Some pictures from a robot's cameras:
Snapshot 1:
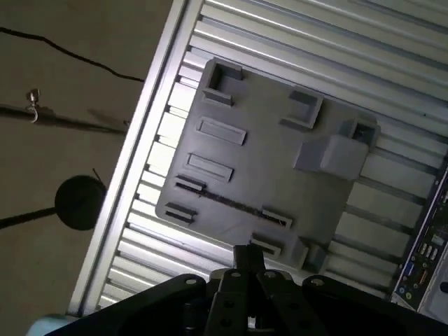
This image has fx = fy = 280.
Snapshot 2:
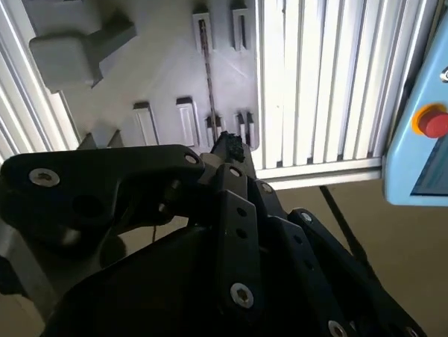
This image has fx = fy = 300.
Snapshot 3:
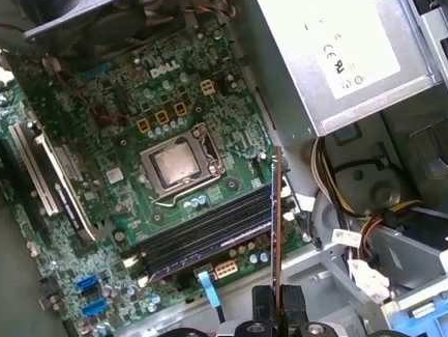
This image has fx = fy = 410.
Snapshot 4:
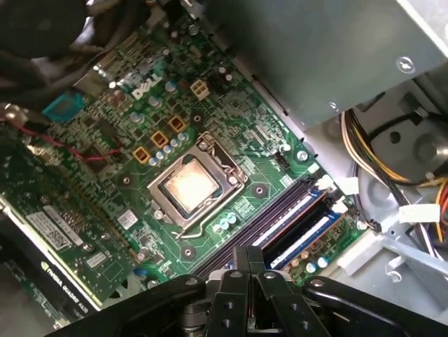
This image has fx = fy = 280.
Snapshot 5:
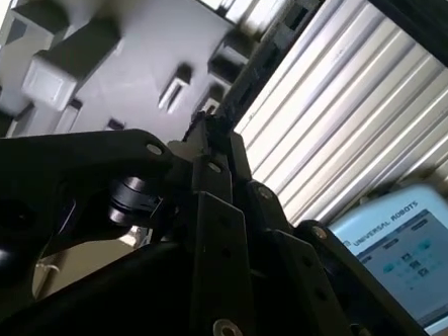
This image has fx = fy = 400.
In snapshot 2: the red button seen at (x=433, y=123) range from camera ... 12 inches.
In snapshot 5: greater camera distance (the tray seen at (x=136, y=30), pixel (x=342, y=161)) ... Pixel (x=342, y=161).
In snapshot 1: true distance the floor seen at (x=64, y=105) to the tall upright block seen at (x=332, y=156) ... 50 inches.
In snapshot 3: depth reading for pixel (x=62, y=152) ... 13 inches.
